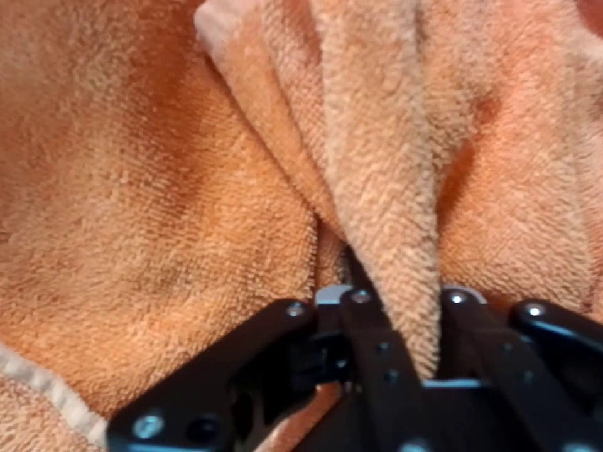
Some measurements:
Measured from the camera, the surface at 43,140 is 14.2 centimetres away.
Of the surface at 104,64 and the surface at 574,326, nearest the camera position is the surface at 574,326.
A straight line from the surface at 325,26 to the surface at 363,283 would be 7.5 centimetres long.
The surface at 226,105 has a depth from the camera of 16.0 centimetres.
